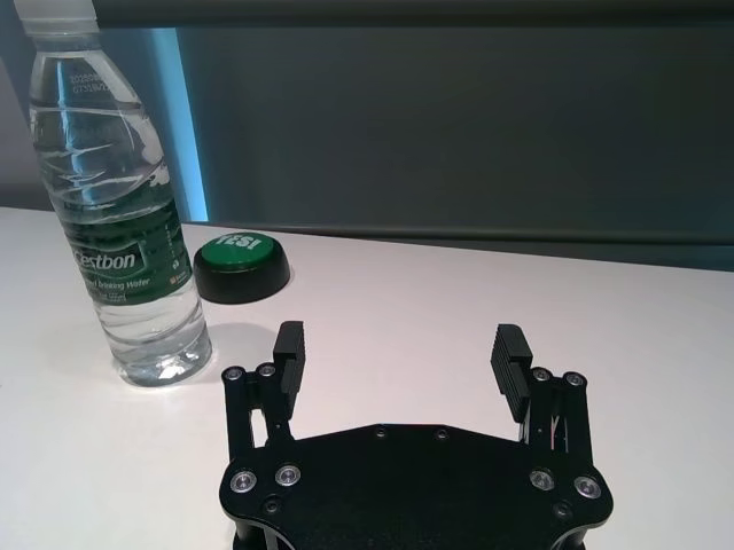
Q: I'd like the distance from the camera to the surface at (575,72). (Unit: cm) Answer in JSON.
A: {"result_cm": 62.3}
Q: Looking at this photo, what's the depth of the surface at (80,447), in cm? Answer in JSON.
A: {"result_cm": 26.2}
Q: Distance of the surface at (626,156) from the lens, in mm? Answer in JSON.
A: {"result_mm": 680}
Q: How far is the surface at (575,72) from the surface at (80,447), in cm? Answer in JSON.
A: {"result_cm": 69.7}
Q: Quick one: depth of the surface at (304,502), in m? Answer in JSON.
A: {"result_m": 0.097}
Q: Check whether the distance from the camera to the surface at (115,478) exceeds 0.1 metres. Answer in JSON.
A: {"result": true}
